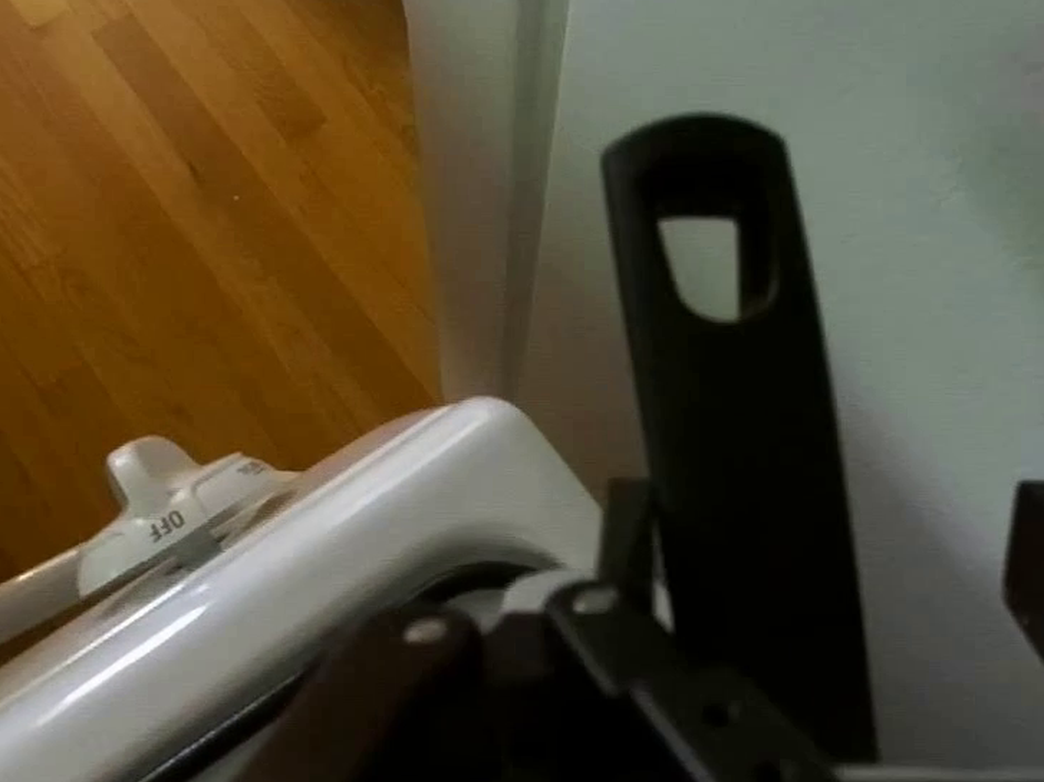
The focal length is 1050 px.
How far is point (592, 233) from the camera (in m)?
0.389
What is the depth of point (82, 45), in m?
1.341
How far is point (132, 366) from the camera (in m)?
1.215
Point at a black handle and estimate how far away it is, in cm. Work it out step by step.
Position in the image: (735, 399)
Edge pixels: (648, 457), (835, 428)
Apparent size = √((835 - 648)² + (457 - 428)²) = 189 px
Physical size ≈ 3.0 cm
Distance from the camera = focal length · physical size / apparent size = 1050 · 3.0 / 189 = 16.7 cm
